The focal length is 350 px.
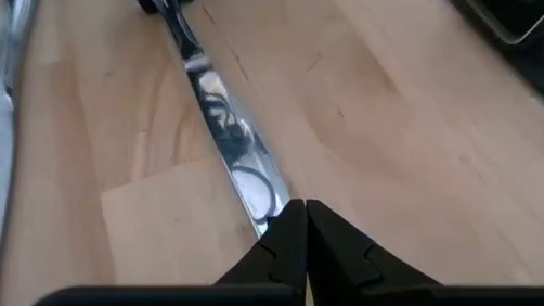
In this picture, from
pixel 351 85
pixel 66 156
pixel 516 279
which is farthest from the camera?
pixel 351 85

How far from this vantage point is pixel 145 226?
0.14 m

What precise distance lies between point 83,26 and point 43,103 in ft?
0.17

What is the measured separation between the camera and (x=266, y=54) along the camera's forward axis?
185mm

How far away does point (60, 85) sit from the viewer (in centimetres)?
17.6

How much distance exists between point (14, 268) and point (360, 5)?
209mm

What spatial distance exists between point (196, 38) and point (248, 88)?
44 millimetres

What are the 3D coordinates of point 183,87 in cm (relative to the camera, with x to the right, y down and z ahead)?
(-4.4, -3.3, 17.5)

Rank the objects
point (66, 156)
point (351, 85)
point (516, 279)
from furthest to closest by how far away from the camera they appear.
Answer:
point (351, 85)
point (66, 156)
point (516, 279)

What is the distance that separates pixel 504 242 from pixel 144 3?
0.686 feet

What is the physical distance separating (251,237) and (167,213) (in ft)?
0.12

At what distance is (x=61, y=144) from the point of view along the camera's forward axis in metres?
0.16

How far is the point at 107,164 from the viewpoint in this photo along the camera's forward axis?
15.4cm

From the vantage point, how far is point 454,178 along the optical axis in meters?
0.15

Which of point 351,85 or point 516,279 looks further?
point 351,85

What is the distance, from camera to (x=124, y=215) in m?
0.14

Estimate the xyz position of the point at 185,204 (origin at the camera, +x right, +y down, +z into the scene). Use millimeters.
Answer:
(-36, 21, 145)

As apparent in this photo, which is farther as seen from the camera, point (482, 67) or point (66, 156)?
point (482, 67)

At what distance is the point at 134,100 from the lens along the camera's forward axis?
0.17 m

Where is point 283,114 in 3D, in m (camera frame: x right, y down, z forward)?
(0.005, -0.018, 0.167)

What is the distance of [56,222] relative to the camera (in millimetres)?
141

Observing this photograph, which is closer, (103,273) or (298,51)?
(103,273)

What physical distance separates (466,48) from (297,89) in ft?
0.31
